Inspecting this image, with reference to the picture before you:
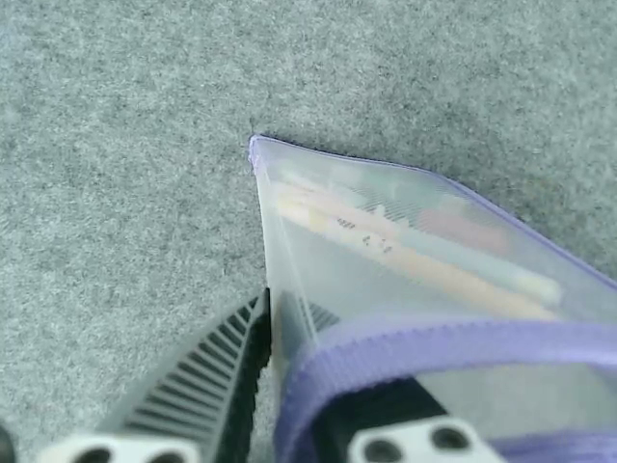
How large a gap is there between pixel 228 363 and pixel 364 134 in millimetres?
216

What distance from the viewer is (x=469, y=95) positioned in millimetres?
294

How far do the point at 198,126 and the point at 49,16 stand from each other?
110mm

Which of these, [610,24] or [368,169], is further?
[610,24]

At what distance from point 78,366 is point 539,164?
32.3 centimetres

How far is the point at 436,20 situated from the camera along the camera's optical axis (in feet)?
0.960

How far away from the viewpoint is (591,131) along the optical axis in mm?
304

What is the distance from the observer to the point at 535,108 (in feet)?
0.983

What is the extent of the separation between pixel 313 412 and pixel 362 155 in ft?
0.720

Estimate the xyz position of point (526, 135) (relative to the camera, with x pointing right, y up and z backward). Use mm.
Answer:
(150, 66, -298)

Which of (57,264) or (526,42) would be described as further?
(526,42)

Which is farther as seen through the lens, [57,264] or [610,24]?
[610,24]

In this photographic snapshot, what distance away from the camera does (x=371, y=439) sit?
0.231 ft

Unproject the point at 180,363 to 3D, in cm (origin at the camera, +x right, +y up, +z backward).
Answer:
(-2.8, -2.9, -9.6)

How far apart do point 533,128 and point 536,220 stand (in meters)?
0.063

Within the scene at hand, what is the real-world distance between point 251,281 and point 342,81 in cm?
14.2

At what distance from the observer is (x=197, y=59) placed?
0.273 metres

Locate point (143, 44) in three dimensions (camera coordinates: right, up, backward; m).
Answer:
(-0.101, 0.115, -0.269)

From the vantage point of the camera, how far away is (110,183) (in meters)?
0.265

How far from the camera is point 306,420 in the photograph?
85mm

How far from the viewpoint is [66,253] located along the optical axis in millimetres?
261
